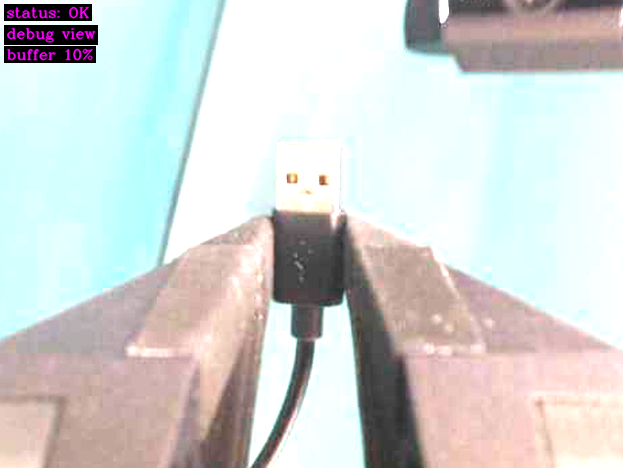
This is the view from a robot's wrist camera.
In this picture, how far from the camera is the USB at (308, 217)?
About 15.4 centimeters.
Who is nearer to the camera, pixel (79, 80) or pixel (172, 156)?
Pixel (79, 80).
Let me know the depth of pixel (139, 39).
About 39.7 centimeters.
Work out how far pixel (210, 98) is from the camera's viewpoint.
About 45.7 centimeters.
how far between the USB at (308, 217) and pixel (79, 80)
About 24.2 centimeters.
